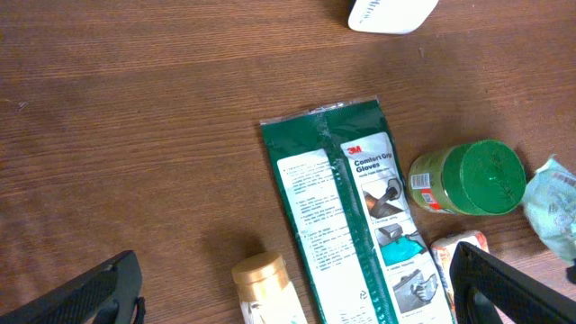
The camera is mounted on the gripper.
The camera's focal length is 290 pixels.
Laterally, the round green lid lies away from the gripper tips by 0.17 m to the right.
Moving straight along its axis, the tool tip reaches the level of the round green lid after 0.15 m.
